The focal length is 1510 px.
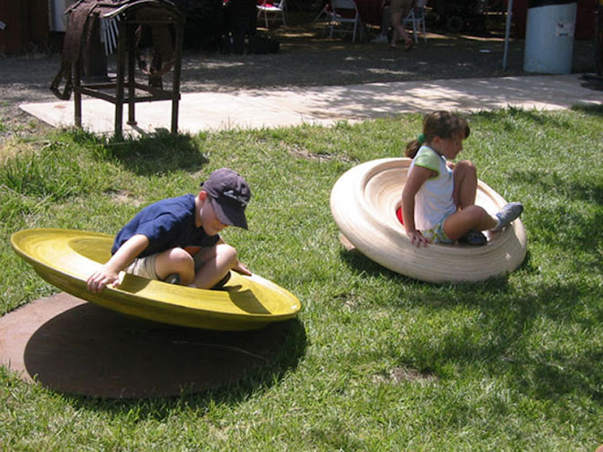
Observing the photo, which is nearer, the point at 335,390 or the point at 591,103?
the point at 335,390

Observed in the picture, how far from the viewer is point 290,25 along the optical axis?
4051 cm

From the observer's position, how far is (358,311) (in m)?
7.95

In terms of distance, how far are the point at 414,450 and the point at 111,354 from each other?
1.68 metres

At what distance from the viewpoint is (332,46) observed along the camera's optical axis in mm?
30811

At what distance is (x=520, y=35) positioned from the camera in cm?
3718

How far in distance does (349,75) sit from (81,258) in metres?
15.9

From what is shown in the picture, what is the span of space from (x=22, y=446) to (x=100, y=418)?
43 centimetres

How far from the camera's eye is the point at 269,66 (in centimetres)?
2374

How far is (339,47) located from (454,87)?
394 inches

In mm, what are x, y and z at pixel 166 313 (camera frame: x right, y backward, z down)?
(-553, -6183, 360)

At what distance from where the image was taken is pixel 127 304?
6.13 metres

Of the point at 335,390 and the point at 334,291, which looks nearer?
the point at 335,390

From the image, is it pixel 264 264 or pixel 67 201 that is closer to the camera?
pixel 264 264

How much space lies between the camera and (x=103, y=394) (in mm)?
6117

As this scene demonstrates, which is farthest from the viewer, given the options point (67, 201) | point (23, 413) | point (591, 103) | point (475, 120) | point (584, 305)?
point (591, 103)

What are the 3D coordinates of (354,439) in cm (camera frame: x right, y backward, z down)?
(20, -578, 82)

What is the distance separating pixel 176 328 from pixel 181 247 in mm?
570

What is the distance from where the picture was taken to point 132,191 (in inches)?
434

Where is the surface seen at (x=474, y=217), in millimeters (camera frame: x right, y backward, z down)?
(1003, -8729, -48)

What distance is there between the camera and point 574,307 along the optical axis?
823 cm

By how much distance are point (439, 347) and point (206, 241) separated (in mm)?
1214

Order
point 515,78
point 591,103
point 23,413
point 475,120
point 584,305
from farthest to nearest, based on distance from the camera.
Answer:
1. point 515,78
2. point 591,103
3. point 475,120
4. point 584,305
5. point 23,413
